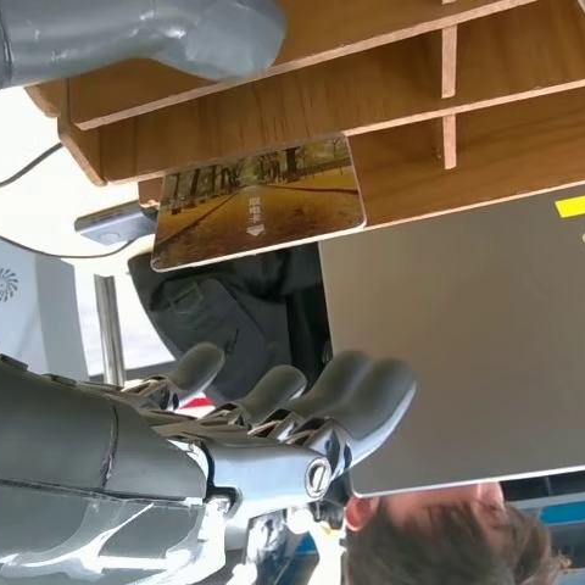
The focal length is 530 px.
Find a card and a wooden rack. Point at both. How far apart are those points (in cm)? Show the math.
Card: at (254, 204), depth ≈ 13.6 cm
Wooden rack: at (473, 92), depth ≈ 13.7 cm
Gap across the image ≈ 6.5 cm
Depth gap = 13.7 - 13.6 = 0.1 cm
Distance = √(gap across the image² + depth gap²) = √(6.5² + 0.1²) = 6.5 cm
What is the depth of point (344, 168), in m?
0.136
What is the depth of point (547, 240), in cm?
30.0
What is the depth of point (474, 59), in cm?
14.0
